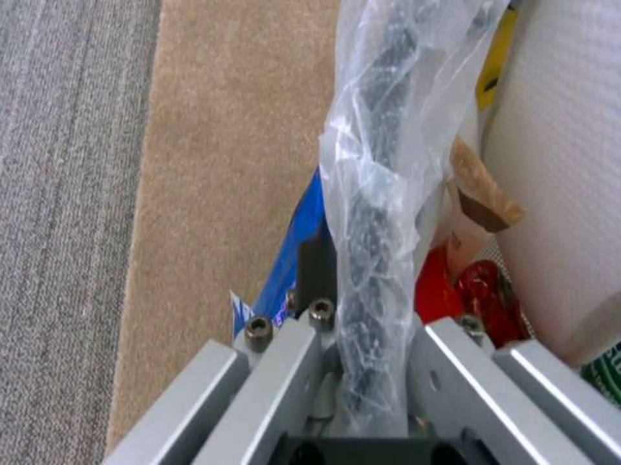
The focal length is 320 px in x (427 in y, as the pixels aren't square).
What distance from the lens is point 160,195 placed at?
441 mm

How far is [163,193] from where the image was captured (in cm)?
44.3

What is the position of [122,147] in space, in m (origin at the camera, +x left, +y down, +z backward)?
(0.270, -0.093, -0.455)

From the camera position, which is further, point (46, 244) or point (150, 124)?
point (150, 124)

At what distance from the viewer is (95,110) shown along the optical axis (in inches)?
18.08

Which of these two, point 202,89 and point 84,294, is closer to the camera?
point 84,294

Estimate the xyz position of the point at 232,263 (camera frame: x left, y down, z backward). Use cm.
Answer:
(10.4, 3.1, -43.0)

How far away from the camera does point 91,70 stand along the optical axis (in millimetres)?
475

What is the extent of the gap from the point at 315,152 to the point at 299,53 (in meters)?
0.142

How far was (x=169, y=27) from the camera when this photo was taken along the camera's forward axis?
50.0cm

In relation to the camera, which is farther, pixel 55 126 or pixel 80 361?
pixel 55 126

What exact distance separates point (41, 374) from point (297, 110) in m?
0.431

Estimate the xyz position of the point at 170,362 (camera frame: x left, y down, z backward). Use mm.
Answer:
(172, 121, -391)

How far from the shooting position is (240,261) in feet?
1.421

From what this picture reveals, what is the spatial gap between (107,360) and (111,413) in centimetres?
4.9

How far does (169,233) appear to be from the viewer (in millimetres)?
429

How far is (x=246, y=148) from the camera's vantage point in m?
0.476

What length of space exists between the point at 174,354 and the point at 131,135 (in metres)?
0.250

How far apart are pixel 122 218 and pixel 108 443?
0.212 meters

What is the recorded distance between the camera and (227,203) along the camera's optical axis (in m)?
0.453

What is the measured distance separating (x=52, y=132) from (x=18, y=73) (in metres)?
0.089
